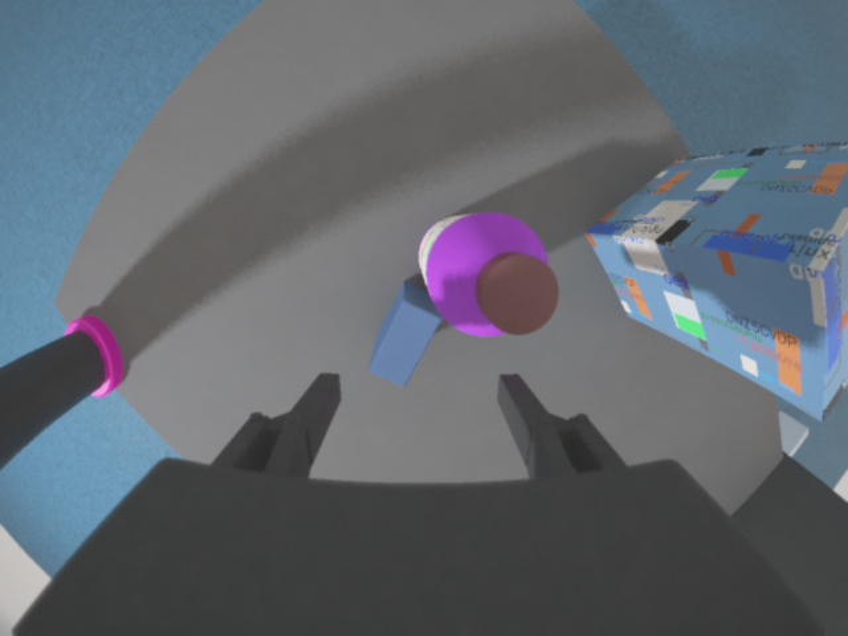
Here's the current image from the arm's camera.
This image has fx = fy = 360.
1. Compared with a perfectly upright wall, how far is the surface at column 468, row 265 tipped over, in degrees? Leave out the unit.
30
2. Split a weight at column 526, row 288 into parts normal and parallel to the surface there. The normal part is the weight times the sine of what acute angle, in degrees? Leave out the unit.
90
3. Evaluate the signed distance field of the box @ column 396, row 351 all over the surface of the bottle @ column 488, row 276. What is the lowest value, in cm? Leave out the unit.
0.6
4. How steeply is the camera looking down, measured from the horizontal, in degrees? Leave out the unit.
75
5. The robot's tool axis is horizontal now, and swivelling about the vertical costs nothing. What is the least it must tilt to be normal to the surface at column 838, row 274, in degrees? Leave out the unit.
90
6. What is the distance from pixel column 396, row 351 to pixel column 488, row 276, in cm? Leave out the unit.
11.1
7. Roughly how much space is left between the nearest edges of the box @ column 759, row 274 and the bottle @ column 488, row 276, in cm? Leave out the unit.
8.1
